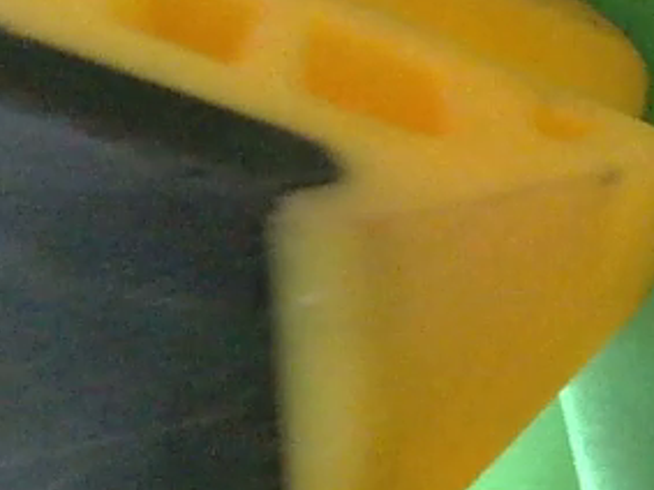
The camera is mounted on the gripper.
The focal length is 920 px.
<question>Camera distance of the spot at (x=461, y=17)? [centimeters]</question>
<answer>7.6 cm</answer>
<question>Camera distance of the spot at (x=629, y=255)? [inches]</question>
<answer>2.6 in</answer>
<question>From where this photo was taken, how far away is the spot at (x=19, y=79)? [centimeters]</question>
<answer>4.2 cm</answer>
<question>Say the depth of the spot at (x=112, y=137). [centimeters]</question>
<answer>4.1 cm</answer>
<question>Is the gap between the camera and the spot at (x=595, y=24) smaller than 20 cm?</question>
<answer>yes</answer>
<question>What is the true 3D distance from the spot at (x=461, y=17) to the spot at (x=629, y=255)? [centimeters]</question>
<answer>2.5 cm</answer>
